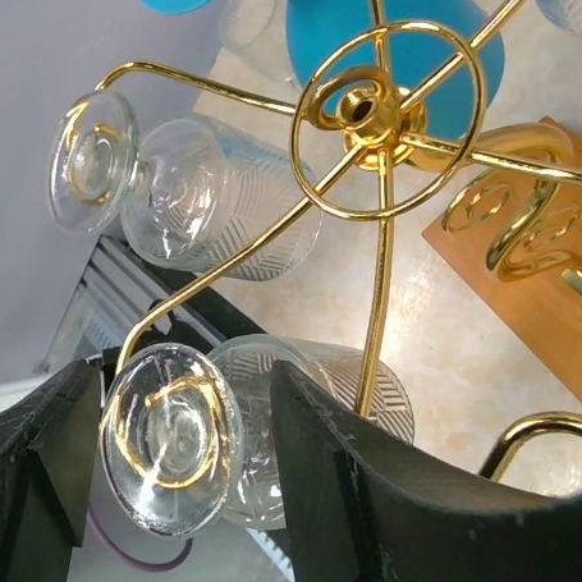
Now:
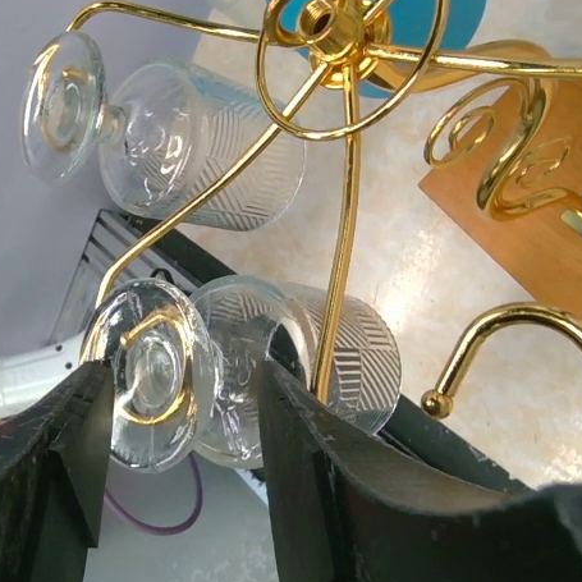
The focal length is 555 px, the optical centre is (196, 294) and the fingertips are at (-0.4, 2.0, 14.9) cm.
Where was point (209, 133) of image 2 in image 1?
[234, 192]
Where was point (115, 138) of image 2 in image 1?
[140, 191]
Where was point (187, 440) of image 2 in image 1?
[217, 511]
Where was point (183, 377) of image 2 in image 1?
[209, 445]
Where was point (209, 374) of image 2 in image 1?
[234, 440]
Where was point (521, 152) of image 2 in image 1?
[532, 222]
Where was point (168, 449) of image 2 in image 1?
[194, 518]
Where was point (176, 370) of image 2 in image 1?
[202, 436]
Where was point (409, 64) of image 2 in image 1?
[443, 153]
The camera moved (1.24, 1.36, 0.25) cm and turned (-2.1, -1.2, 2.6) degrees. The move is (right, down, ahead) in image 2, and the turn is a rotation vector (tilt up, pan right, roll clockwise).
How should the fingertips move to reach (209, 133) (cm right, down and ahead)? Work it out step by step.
Match in image 1: (234, 192)
Lens distortion: small
Corrected for the turn = (234, 192) rotated by (2.1, 1.2, -2.6) degrees = (241, 169)
Shift in y = 169 - 133 = 36 px
Pixels from centre = 169 - 294 = -125 px
Depth = (focal length * move down - pixels from centre * move ahead) / shift = (555 * 1.36 - (-125) * 0.25) / 36 = (754.8 - (-31.25)) / 36 = 786.05 / 36 = 21.8 cm
Right of the camera = (x - centre x) * depth / focal length = (209 - 196) * 21.8 / 555 = 0.5 cm
Down from the camera = (y - centre y) * depth / focal length = (133 - 294) * 21.8 / 555 = -6.3 cm
Offset = (right, down, depth) - fingertips = (0.5, -6.3, 21.8) - (-0.4, 2.0, 14.9) = (0.9, -8.3, 6.9) cm
Would the fingertips close on that exact spot? no
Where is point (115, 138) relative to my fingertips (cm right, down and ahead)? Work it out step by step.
Match in image 1: (140, 191)
Lens distortion: small
Corrected for the turn = (140, 191) rotated by (2.1, 1.2, -2.6) degrees = (146, 172)
Shift in y = 172 - 138 = 34 px
Pixels from centre = 172 - 294 = -122 px
Depth = (focal length * move down - pixels from centre * move ahead) / shift = (555 * 1.36 - (-122) * 0.25) / 34 = (754.8 - (-30.5)) / 34 = 785.3 / 34 = 23.1 cm
Right of the camera = (x - centre x) * depth / focal length = (115 - 196) * 23.1 / 555 = -3.4 cm
Down from the camera = (y - centre y) * depth / focal length = (138 - 294) * 23.1 / 555 = -6.5 cm
Offset = (right, down, depth) - fingertips = (-3.4, -6.5, 23.1) - (-0.4, 2.0, 14.9) = (-3.0, -8.5, 8.2) cm
Would the fingertips close on that exact spot? no
